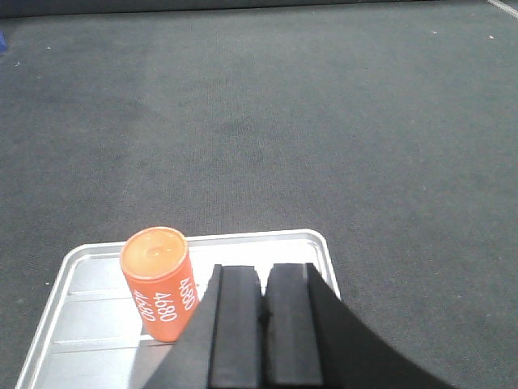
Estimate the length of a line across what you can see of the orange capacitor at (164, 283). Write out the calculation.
True span ≈ 4.2 cm
Edge pixels: (130, 291), (193, 278)
Apparent span = √((193 − 130)² + (291 − 278)²) = 64 px
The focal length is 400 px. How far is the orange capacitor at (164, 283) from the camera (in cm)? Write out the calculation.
Distance from the camera = focal length × true span ÷ apparent span = 400 × 4.2 ÷ 64 = 26.2 cm
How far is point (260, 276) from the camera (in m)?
0.344
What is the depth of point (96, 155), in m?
0.476
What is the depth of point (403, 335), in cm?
30.5
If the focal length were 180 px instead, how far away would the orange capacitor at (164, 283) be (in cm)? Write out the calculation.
Distance from the camera = focal length × true span ÷ apparent span = 180 × 4.2 ÷ 64 = 11.8 cm
